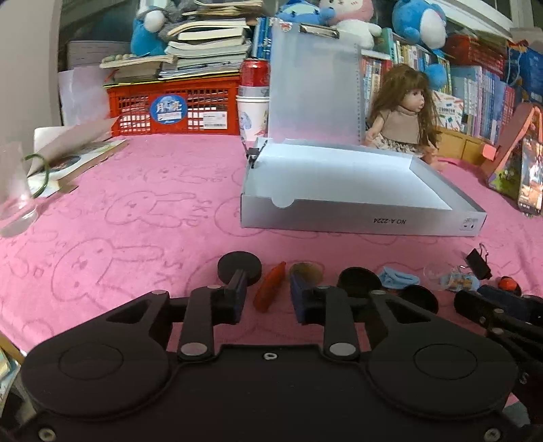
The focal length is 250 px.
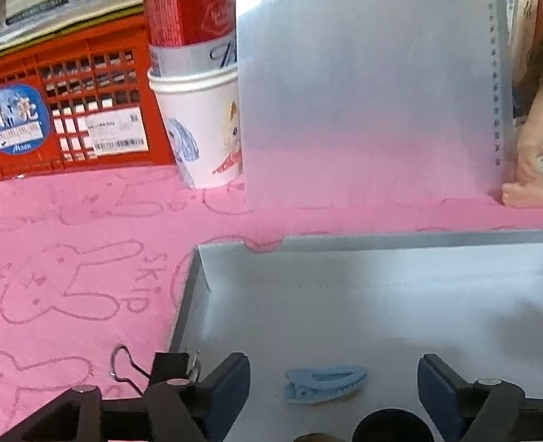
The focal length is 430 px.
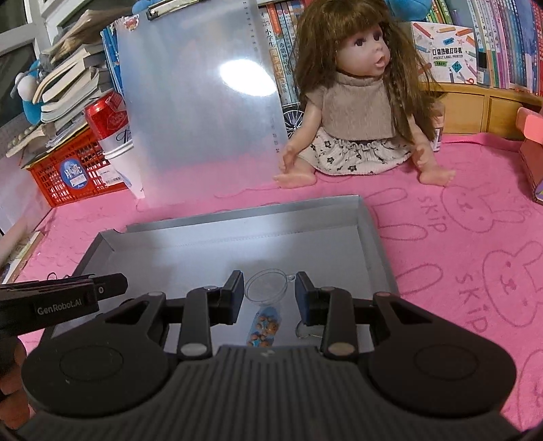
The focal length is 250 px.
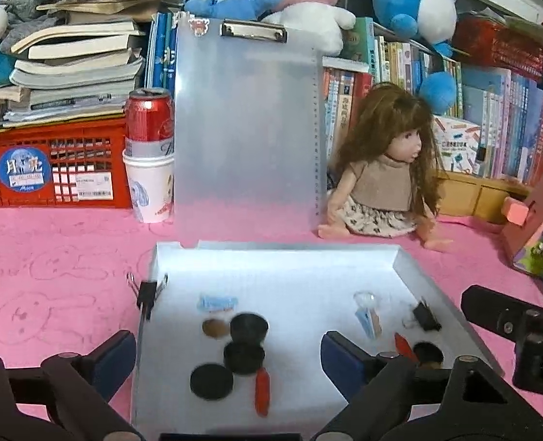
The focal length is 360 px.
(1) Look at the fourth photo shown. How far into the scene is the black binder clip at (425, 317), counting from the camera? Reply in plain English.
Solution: Approximately 350mm.
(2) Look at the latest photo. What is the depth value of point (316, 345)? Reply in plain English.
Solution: I'd say 313mm.
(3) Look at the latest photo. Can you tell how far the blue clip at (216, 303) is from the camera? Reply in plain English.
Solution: I'd estimate 344mm.
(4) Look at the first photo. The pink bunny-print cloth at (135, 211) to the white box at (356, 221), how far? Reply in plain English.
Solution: My estimate is 236mm.
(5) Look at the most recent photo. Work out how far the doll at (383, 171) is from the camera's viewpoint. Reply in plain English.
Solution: Estimated at 524mm.
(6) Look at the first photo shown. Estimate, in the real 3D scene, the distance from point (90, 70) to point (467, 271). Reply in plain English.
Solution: Roughly 813mm in a straight line.
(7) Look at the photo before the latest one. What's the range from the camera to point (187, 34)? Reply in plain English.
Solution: 280mm, roughly.
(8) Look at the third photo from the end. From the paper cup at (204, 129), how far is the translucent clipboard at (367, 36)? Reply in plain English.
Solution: I get 144mm.
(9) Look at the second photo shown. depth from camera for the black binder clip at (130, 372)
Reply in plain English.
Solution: Somewhere near 207mm.
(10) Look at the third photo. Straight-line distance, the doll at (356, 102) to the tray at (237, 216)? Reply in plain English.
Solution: Around 187mm, point to point.
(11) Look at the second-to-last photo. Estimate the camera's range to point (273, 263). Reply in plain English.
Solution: 212mm or so.
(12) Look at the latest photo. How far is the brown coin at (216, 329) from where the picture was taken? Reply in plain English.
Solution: 306mm, roughly.
